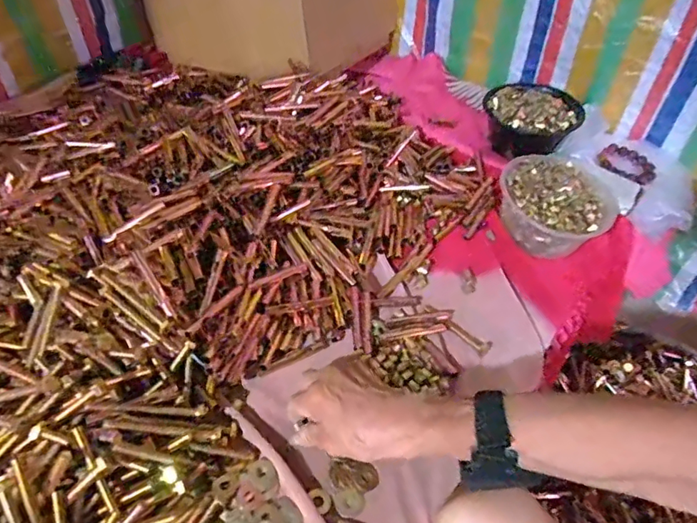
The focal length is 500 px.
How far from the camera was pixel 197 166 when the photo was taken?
2.314 ft

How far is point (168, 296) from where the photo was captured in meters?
0.551

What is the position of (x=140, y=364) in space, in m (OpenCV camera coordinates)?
(-0.210, 0.104, 0.508)

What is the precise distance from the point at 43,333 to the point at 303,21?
0.866 metres

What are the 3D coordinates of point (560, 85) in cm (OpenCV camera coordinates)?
(39.1, -32.4, 92.8)

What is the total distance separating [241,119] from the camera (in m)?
0.789

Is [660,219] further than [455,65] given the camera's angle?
No

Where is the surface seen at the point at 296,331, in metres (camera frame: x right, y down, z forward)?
(-0.063, 0.084, 0.603)

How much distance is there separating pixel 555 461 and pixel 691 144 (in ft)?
2.319

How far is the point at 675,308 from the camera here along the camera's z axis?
1.033m

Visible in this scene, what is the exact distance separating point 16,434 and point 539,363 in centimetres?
54.9

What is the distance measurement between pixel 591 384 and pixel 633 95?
542mm

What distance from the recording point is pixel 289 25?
1.120 metres

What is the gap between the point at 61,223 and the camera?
654 millimetres

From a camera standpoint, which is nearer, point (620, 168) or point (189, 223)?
point (189, 223)

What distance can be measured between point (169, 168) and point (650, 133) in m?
0.807

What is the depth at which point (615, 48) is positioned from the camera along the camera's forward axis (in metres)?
0.831

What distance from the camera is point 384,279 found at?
0.682 meters

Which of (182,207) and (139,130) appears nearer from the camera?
(182,207)

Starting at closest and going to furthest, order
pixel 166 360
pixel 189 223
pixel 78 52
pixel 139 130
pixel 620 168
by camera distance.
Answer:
1. pixel 166 360
2. pixel 189 223
3. pixel 139 130
4. pixel 620 168
5. pixel 78 52

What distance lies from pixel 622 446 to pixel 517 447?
2.84 inches

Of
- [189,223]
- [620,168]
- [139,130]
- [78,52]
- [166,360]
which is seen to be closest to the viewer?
[166,360]

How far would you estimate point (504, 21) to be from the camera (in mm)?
890
